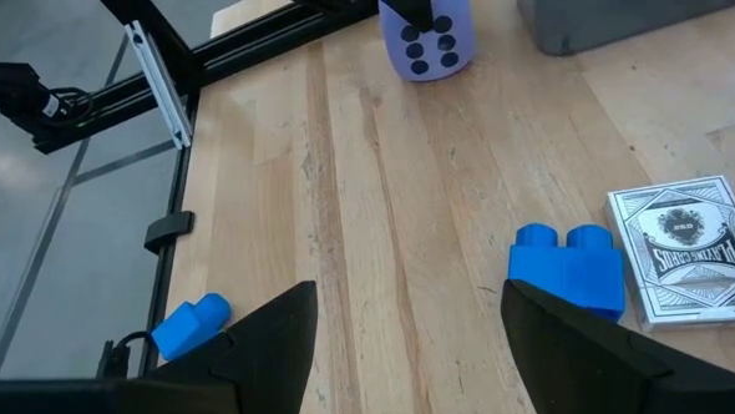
Q1. The white printed packet is to the right of the end effector, true?
A1. yes

Q2. Give the distance from the end effector fingertips to the blue brick. Round it. Say it as you would aloud.
A2. seventeen centimetres

Q3. Would a 21 centimetres advance of the TCP along its approach vector fall short of the white printed packet?
A3. no

